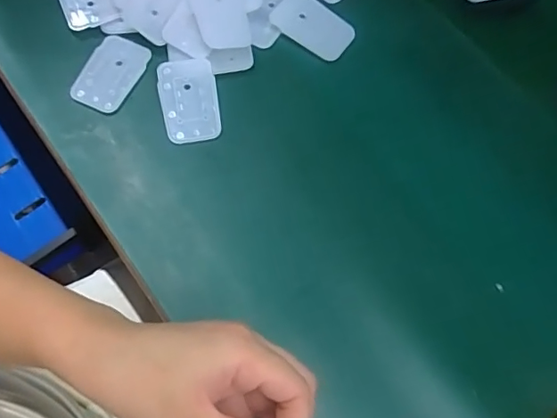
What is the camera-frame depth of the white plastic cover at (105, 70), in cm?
40.9
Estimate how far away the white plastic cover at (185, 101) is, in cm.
39.8
